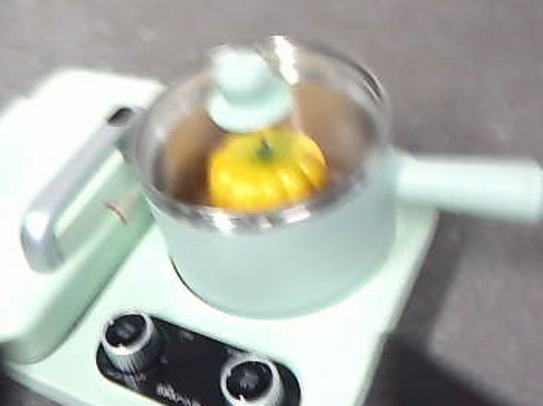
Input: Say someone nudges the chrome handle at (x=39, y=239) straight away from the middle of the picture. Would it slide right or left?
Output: left
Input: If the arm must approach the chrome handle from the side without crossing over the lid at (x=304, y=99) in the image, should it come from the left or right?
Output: left
